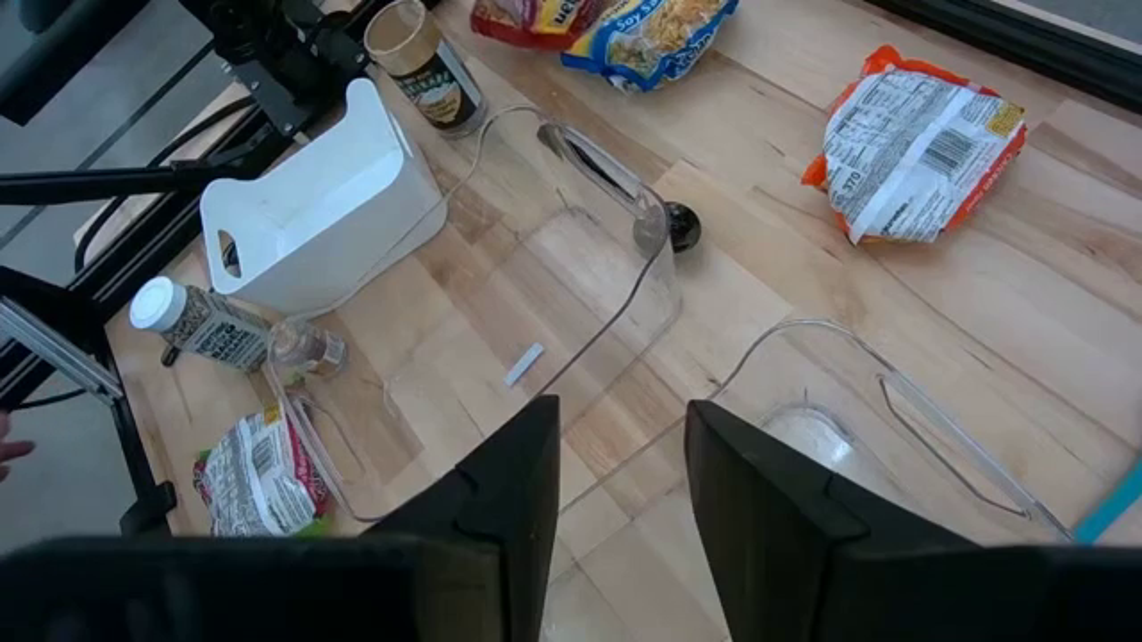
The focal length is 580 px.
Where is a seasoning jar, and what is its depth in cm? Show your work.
Location: (204, 327)
Endpoints: (191, 351), (210, 293)
Apparent span = √((210 - 191)² + (351 - 293)²) = 61 px
Physical span ≈ 5.2 cm
Depth = focal length · physical span / apparent span = 580 · 5.2 / 61 = 49.4 cm
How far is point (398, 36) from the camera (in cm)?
47.9
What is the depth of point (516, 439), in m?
0.083
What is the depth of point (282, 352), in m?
0.458
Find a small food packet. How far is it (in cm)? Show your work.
Location: (925, 134)
Endpoints: (847, 233), (962, 79)
Apparent span = √((962 - 847)² + (233 - 79)²) = 192 px
Physical span ≈ 12.7 cm
Depth = focal length · physical span / apparent span = 580 · 12.7 / 192 = 38.4 cm
